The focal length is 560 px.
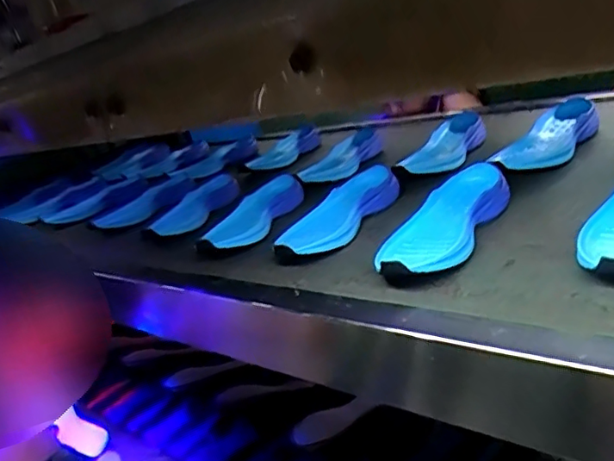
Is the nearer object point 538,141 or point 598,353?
point 598,353

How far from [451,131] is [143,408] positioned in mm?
1005

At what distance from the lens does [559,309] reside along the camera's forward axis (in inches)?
18.18

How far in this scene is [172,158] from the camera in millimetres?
1703

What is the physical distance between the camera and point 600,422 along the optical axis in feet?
2.75

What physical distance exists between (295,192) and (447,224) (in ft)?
1.20

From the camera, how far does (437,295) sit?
1.790ft

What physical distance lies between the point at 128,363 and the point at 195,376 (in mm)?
253

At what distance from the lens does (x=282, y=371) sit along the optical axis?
1.24 meters

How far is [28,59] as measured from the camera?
60.6 cm

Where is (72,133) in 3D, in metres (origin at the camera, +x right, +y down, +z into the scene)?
(-0.212, -0.087, 0.519)

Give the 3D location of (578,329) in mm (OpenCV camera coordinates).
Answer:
(212, 78, 431)

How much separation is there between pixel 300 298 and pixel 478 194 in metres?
0.24

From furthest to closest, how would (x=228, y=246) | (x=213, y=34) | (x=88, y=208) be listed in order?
(x=88, y=208) > (x=228, y=246) > (x=213, y=34)

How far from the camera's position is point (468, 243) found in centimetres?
59.5

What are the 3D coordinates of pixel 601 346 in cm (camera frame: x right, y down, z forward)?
(21.6, 8.5, 40.3)

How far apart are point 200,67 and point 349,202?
1.565ft

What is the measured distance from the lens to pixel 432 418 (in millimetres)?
1009

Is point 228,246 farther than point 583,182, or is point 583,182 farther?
point 228,246

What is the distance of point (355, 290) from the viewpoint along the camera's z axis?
604 millimetres

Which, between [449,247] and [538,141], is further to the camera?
[538,141]

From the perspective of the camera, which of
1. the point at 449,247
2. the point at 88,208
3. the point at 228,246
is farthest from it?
the point at 88,208

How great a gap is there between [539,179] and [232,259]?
0.45 metres
